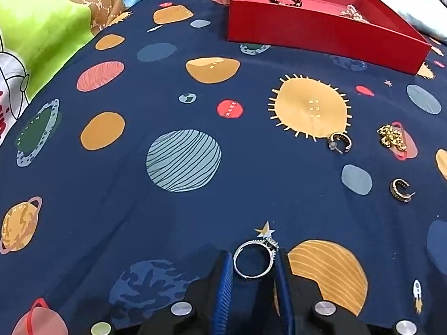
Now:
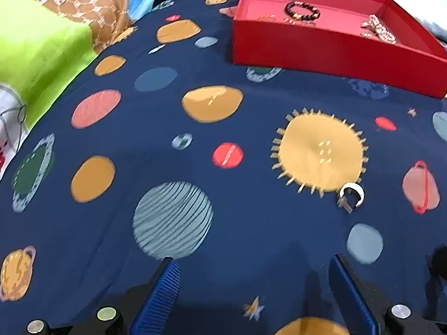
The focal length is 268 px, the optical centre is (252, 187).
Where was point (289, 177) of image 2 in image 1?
[286, 126]
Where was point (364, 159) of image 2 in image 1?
[348, 116]
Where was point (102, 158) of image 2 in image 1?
[111, 113]
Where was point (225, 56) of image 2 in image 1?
[219, 35]
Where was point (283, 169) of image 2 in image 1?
[279, 120]
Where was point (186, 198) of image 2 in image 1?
[195, 141]
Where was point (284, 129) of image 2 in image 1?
[278, 89]
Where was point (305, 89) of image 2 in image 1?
[293, 62]
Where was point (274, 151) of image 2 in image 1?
[271, 106]
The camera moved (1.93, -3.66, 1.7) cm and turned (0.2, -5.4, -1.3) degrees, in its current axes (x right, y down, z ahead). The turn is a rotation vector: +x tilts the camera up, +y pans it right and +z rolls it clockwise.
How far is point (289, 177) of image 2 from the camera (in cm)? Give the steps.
Same point in image 1: (286, 126)
Lens distortion: small
Corrected for the turn = (286, 126) rotated by (-0.2, 5.4, 1.3) degrees = (313, 127)
Parallax in y = 127 - 177 = -50 px
Pixels from centre = 127 - 187 = -60 px
Depth = (focal length · move down - pixels from centre · move ahead) / parallax = (268 · (-3.66) - (-60) · 1.7) / (-50) = (-980.88 - (-102)) / (-50) = -878.88 / (-50) = 17.6 cm
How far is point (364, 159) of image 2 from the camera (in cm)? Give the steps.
Same point in image 1: (348, 116)
Lens distortion: too large to triangulate
Depth by eye ≈ 18.2 cm
